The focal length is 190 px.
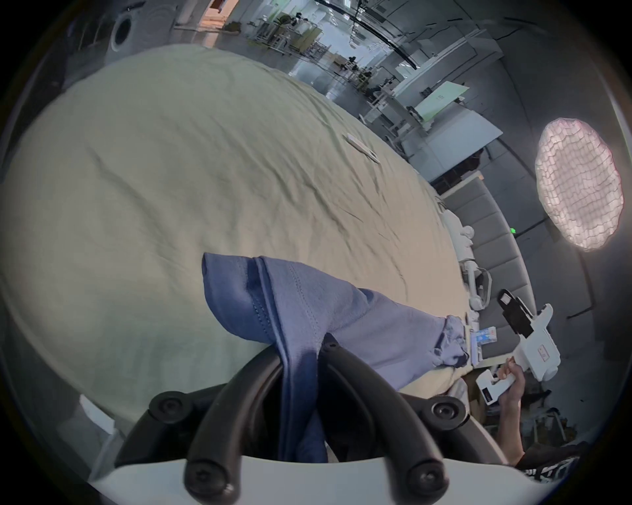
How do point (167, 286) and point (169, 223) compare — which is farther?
point (169, 223)

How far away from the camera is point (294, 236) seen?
0.870 feet

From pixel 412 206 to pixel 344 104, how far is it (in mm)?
3404

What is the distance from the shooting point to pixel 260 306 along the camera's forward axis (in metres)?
0.101

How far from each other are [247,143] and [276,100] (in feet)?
0.931

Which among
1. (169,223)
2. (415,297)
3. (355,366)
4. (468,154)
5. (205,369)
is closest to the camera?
(355,366)

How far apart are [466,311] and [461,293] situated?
8.4cm

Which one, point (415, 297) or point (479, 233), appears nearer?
point (415, 297)

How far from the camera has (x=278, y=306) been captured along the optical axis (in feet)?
0.320

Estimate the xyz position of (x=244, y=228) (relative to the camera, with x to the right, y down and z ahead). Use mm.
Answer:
(-91, -32, 224)

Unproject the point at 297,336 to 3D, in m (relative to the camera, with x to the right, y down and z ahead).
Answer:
(-0.010, 0.044, 0.092)

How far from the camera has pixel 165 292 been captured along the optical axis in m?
0.144

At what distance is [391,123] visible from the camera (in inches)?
174.27

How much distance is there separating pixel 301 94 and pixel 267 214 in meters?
0.629

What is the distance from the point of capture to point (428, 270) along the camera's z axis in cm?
50.2

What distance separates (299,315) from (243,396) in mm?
55

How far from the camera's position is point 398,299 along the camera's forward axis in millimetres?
353

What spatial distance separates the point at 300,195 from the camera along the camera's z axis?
306 millimetres

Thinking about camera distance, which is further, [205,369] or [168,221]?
[168,221]

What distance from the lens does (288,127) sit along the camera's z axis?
382 millimetres

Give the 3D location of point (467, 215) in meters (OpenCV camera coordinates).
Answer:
(1.006, -0.250, 0.959)

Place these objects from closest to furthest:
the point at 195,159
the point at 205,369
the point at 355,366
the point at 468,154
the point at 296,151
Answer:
the point at 355,366 → the point at 205,369 → the point at 195,159 → the point at 296,151 → the point at 468,154

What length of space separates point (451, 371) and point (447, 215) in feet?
2.578
